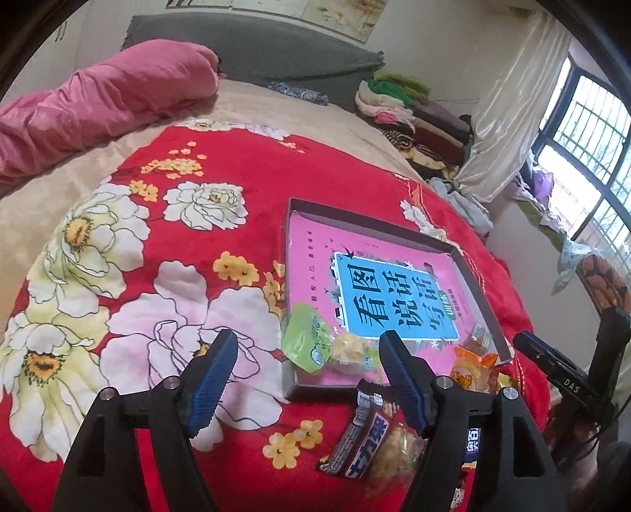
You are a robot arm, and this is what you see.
Work out whether the spot at x=460, y=184 or the spot at x=314, y=107 is the more distant one. Format: JSON Answer: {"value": "spot at x=460, y=184"}
Give me the range from the camera to the spot at x=380, y=135. Report lengths in millimetres. Format: JSON Answer: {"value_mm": 1125}
Let me know the depth of the spot at x=431, y=115. Report lengths in millimetres. Format: JSON Answer: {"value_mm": 1399}
Figure out whether the spot at x=374, y=245 or the spot at x=458, y=108 is nearer the camera. Format: JSON Answer: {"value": "spot at x=374, y=245"}
From the camera, how far is the spot at x=207, y=254? Report lengths in millimetres. Format: JSON Answer: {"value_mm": 211}
How far do you reckon the spot at x=460, y=184 is from the spot at x=431, y=115? Report lengths in millimetres. Format: JSON Answer: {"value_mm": 574}
